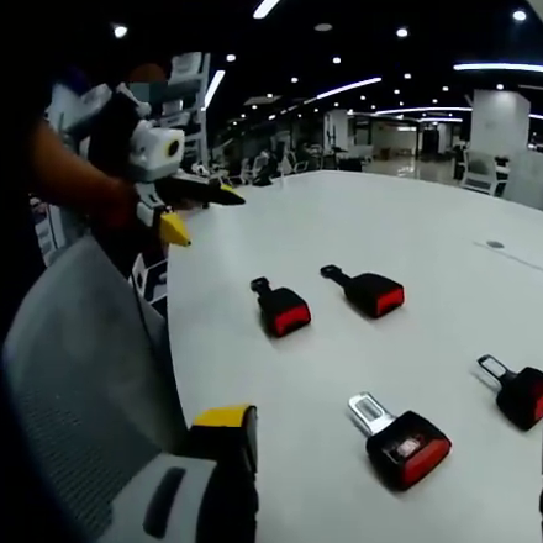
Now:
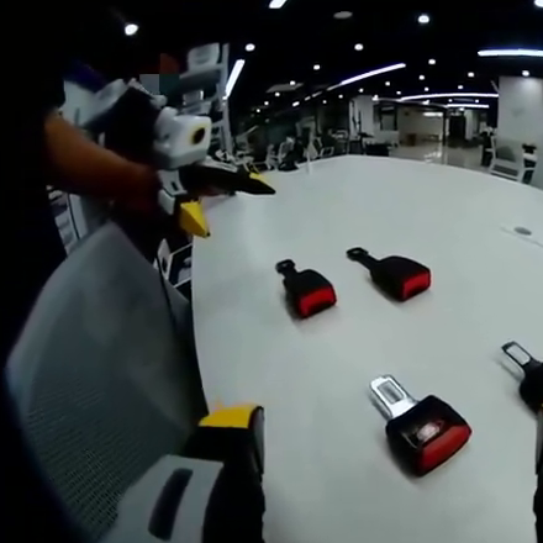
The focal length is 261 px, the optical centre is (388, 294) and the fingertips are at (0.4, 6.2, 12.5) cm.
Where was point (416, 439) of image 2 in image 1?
[397, 454]
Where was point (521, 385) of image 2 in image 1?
[498, 397]
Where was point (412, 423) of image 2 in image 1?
[392, 439]
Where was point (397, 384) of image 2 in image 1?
[375, 401]
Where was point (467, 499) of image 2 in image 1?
[452, 510]
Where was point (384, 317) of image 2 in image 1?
[358, 335]
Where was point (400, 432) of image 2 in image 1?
[380, 448]
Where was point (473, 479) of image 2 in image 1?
[457, 491]
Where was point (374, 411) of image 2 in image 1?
[353, 428]
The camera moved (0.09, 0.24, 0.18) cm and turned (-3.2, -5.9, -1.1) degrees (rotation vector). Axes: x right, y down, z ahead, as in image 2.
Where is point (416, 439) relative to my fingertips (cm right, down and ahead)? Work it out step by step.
In image 1: (397, 454)
Lens distortion: too large to triangulate
Depth ≈ 14.7 cm
Right of the camera ≈ 1.8 cm
Down from the camera ≈ 9.2 cm
From the fingertips = (right, down, depth) - fingertips = (1.8, 9.2, 14.7) - (0.4, 6.2, 12.5) = (1.4, 3.0, 2.2) cm
Between the fingers? no
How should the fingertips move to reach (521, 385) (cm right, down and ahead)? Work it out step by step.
In image 1: (498, 397)
Lens distortion: too large to triangulate
Depth ≈ 19.5 cm
Right of the camera ≈ 11.5 cm
Down from the camera ≈ 7.9 cm
From the fingertips = (right, down, depth) - fingertips = (11.5, 7.9, 19.5) - (0.4, 6.2, 12.5) = (11.1, 1.7, 7.0) cm
Between the fingers? no
